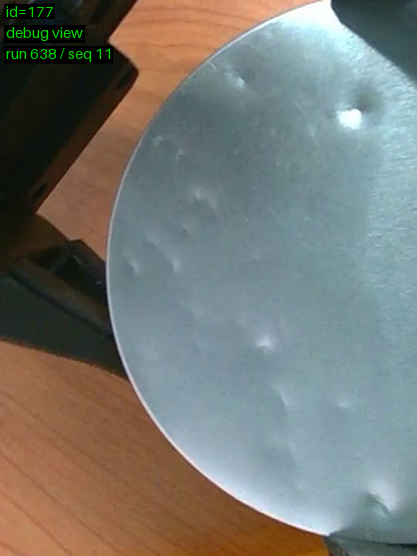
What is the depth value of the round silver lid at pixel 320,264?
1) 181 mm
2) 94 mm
2)

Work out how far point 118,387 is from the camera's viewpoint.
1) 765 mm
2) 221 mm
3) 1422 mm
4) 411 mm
2)

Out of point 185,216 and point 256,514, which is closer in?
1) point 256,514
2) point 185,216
2)

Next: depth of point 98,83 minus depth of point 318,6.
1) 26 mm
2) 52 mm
2)

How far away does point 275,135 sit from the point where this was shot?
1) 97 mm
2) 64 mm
1)

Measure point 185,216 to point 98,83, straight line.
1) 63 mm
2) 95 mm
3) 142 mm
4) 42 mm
1)

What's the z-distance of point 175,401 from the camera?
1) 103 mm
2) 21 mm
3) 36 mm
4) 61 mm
1)

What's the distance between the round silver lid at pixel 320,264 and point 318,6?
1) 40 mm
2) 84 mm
1)

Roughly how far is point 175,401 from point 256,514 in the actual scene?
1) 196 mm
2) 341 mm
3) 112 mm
3)

